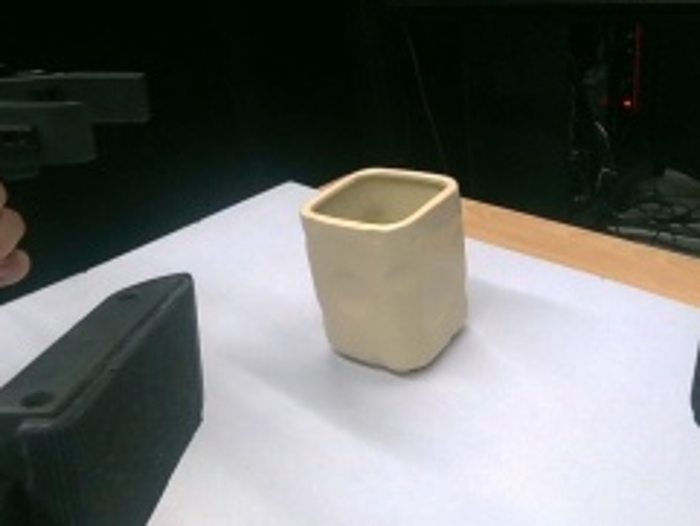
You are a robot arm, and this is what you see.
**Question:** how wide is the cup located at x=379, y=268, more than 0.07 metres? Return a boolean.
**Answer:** True

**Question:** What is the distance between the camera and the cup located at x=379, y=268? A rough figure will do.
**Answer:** 0.36 metres.

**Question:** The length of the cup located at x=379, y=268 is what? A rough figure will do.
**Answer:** 0.14 metres.

